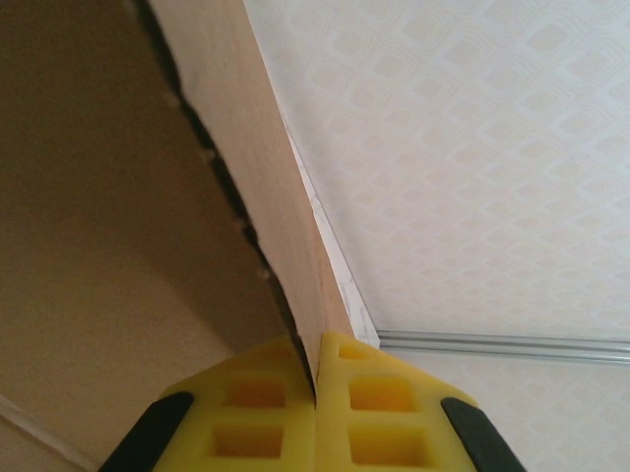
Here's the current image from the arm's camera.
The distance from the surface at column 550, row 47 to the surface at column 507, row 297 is 45 centimeters.
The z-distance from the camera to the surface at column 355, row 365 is 7 centimeters.
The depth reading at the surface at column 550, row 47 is 34 centimeters.
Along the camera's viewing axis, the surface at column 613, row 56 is 34 centimeters out.
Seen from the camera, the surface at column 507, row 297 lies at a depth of 67 centimeters.
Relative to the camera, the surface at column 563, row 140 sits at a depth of 41 centimeters.
